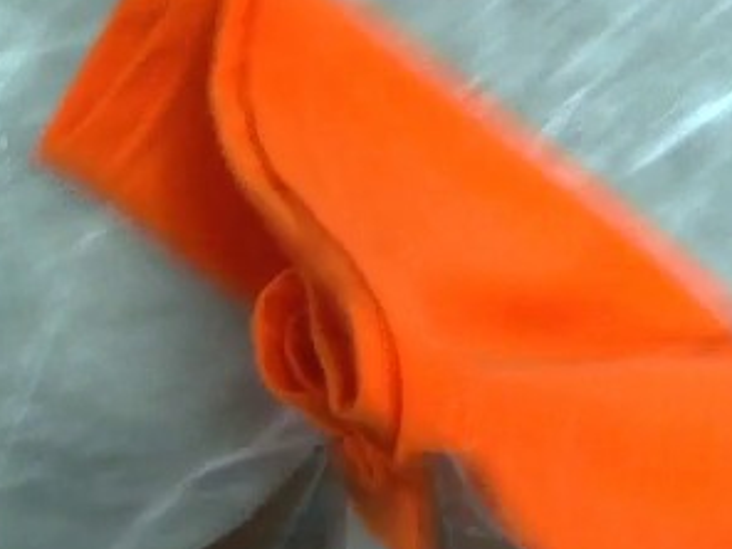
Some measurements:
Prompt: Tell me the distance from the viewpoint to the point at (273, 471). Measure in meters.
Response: around 0.291 m

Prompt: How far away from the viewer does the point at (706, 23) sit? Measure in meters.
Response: around 0.356 m

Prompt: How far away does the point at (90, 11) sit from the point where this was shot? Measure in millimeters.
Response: around 259 mm

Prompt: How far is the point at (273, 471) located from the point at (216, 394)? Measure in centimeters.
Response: around 3.1 cm

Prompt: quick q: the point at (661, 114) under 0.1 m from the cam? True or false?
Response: false

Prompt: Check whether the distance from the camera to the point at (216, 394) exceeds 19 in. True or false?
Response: false

